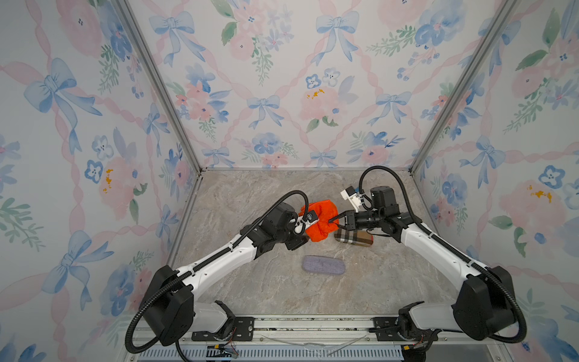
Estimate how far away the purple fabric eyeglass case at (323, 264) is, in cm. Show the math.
Actual size: about 17.1 cm
Opposite edges: (301, 262), (345, 267)
Size in pixels = sqrt((345 - 301)^2 + (267 - 262)^2) = 44 px
Focal length: about 230 px
Depth = focal length * actual size / size in pixels = 230 * 17.1 / 44 = 89.4 cm
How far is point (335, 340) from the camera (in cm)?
74.5
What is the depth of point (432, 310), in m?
0.569
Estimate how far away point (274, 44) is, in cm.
81.3
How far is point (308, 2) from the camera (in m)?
0.728
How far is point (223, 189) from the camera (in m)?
1.143
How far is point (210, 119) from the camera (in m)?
1.043
